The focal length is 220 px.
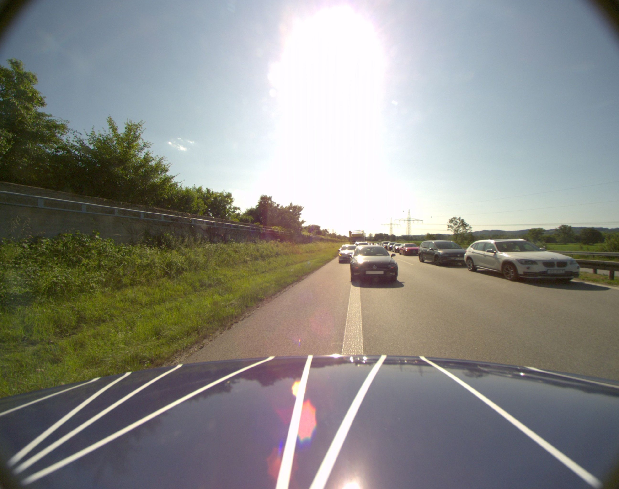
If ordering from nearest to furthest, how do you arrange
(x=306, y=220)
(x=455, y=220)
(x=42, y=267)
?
(x=42, y=267)
(x=306, y=220)
(x=455, y=220)

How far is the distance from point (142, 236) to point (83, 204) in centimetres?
196

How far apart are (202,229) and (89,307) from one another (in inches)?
267

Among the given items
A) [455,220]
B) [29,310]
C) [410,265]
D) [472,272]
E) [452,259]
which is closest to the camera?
[29,310]

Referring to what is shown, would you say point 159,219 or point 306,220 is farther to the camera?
point 306,220

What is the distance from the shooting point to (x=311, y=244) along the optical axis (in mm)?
34620

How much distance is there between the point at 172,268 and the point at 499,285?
11.6m

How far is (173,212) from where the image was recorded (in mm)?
10610

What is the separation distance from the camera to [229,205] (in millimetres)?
15741

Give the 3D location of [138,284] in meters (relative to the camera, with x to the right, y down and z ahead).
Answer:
(-4.95, 1.09, 6.24)

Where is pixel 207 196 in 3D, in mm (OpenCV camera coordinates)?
(-6600, -3222, 13887)

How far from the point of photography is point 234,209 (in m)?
15.5

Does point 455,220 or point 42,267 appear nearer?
point 42,267

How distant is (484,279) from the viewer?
911 centimetres

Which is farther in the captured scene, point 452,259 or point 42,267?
point 452,259

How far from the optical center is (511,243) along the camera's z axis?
29.7 feet

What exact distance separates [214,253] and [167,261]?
278 centimetres

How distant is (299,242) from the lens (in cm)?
2959

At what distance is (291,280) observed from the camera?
10.2 meters

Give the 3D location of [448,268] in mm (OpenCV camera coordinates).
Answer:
(8276, 1278, 13013)

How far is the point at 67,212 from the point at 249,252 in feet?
26.7

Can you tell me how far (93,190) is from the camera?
24.8 feet

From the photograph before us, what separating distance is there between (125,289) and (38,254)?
1.78 m
